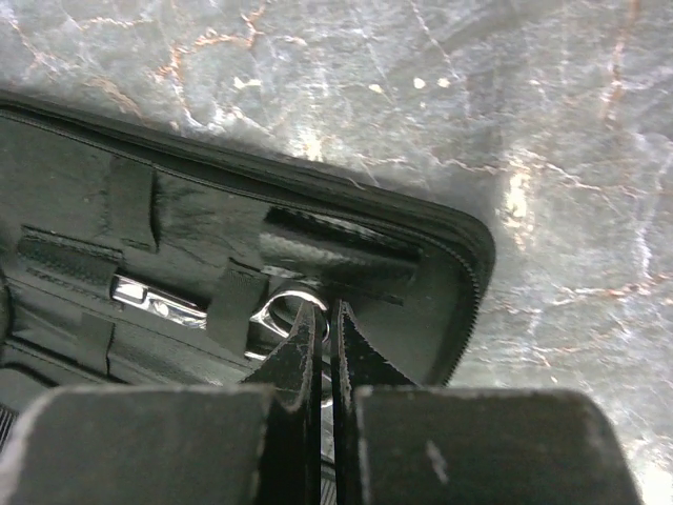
Prompt: real length of the strap at (131, 178) in cm?
Response: 4 cm

Prompt: I'd like the distance from the camera to the strap at (131, 178). Use cm.
Response: 16 cm

